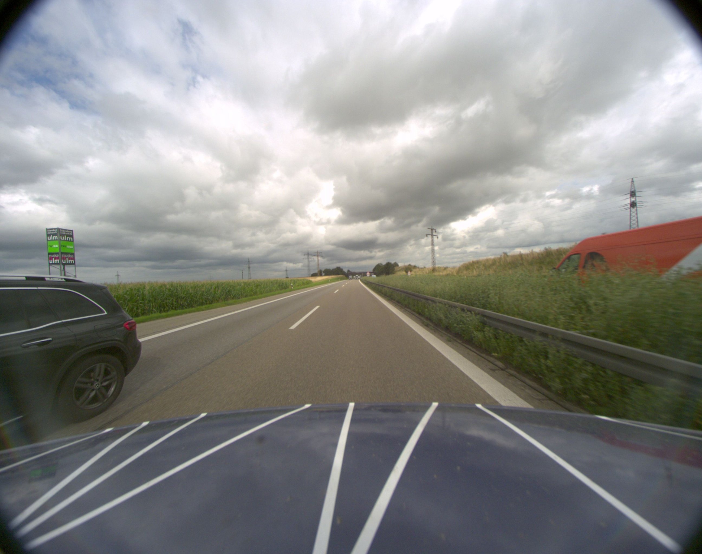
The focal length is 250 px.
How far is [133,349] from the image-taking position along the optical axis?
3433 mm

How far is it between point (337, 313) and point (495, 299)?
7.58 meters

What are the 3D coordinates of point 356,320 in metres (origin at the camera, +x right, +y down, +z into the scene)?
(0.16, 1.54, 9.30)

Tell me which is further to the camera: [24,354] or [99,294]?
[99,294]

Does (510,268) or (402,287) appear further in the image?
(510,268)

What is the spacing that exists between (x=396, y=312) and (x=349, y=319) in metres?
2.35

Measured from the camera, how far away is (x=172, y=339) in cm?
719

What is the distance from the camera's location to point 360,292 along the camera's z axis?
24.0m

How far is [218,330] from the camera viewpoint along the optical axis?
27.3ft

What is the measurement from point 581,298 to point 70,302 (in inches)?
283

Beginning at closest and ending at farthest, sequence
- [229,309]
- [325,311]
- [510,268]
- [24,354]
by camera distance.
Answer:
[24,354], [325,311], [229,309], [510,268]

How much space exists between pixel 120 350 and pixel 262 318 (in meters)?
7.59

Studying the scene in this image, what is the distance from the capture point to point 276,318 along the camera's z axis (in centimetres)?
1055

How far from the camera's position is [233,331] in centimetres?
817

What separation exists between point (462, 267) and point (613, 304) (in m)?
61.7

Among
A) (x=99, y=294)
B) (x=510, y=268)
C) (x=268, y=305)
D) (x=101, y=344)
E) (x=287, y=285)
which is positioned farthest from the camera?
(x=287, y=285)

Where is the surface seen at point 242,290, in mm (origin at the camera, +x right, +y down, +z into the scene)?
(-12319, 1236, 27585)

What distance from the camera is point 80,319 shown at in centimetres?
295

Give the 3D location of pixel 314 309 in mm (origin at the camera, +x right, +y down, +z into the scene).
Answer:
(-2014, 1572, 13139)

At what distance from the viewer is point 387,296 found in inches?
748

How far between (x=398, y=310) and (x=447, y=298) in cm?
439

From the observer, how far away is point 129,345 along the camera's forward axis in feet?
11.0

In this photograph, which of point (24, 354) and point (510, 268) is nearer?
point (24, 354)
